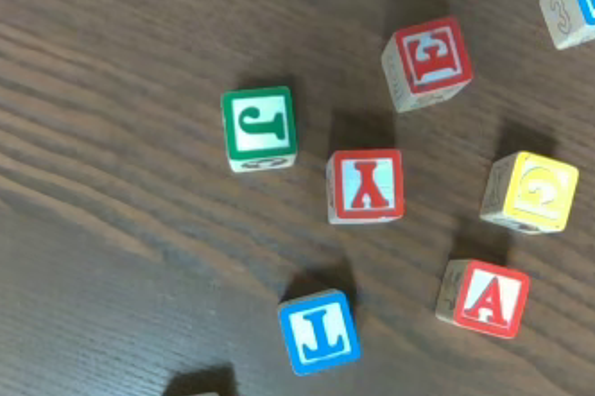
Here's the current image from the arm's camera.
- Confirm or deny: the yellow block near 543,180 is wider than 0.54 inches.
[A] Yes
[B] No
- [A]
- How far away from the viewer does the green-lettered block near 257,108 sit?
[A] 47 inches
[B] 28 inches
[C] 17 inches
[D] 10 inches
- [D]
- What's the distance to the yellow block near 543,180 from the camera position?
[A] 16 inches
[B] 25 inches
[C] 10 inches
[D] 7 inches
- [C]
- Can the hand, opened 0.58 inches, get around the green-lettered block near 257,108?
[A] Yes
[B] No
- [B]
